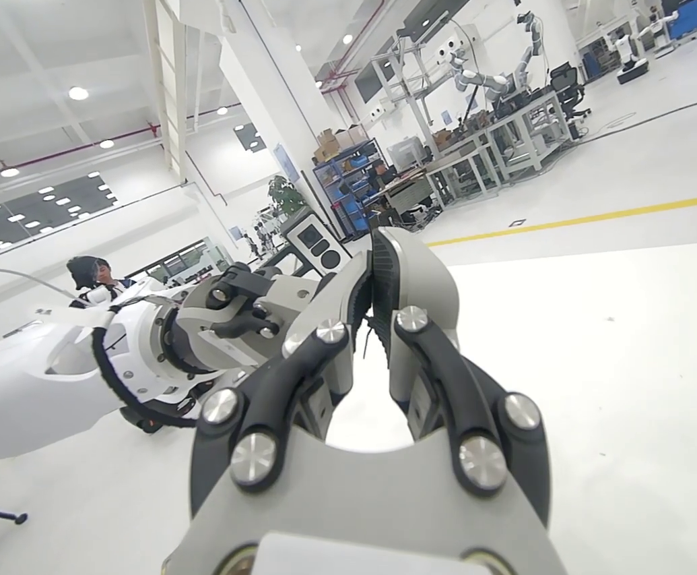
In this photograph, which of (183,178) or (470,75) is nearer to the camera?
(470,75)

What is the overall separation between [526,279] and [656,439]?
31.7 centimetres

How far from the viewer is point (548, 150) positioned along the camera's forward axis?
3168 mm

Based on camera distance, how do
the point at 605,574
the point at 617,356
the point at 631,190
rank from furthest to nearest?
the point at 631,190
the point at 617,356
the point at 605,574

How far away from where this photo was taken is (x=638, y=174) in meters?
1.997

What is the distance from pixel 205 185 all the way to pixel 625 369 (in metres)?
8.320

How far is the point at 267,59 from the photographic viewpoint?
4.176 m

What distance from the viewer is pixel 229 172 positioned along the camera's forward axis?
23.748 feet

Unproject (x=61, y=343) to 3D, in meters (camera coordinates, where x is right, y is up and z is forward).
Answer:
(-0.230, -0.041, 0.270)

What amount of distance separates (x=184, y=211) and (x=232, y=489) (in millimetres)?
8396

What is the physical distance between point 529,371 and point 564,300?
142 mm

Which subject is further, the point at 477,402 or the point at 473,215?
the point at 473,215

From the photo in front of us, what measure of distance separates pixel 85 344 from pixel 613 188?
2962 millimetres

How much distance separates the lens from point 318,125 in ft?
14.879

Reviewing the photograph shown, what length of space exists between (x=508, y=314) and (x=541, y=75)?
183.12 inches

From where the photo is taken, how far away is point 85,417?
276 millimetres

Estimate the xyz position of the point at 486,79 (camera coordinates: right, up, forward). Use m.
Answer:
(1.516, 2.284, 2.881)

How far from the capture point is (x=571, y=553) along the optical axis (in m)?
0.229

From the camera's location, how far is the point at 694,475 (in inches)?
8.58

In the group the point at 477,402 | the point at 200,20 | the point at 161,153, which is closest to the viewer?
the point at 477,402

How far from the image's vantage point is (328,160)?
442.5cm

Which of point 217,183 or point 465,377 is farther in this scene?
point 217,183

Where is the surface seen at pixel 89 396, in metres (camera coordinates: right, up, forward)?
(-0.200, -0.081, 0.265)
